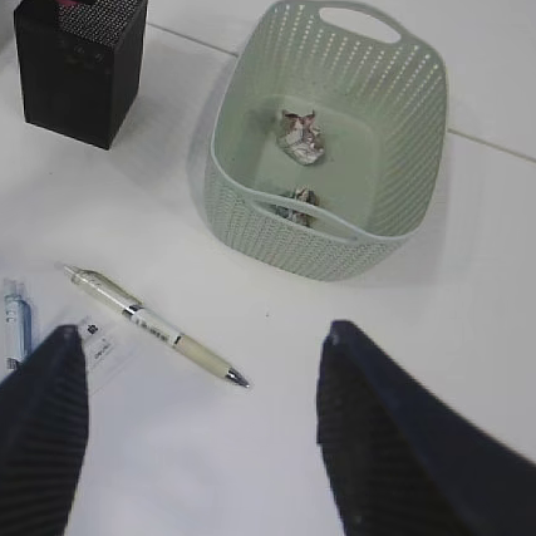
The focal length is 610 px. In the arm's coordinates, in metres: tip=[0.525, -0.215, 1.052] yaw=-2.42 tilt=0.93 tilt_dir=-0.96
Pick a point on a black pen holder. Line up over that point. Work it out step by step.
Black pen holder: at (80, 52)
Where the gripper would land: (120, 476)
Error right in the picture ≈ -0.043 m
Error up in the picture ≈ 0.257 m
Picture right, in the arm's axes = (cos(yaw), sin(yaw)) = (cos(-2.42), sin(-2.42)) = (-0.751, -0.661)
Picture up, in the arm's axes = (-sin(yaw), cos(yaw)) = (0.661, -0.751)
Move = error right * picture right + error up * picture up = -0.043 * (-0.751, -0.661) + 0.257 * (0.661, -0.751) = (0.202, -0.165) m
Goal = tip + move = (0.525, -0.215) + (0.202, -0.165) = (0.727, -0.380) m
Distance to move = sqrt(0.202^2 + (-0.165)^2) = 0.261 m
Lined up before moving (within 0.02 m)? 0.261 >= 0.02, so no
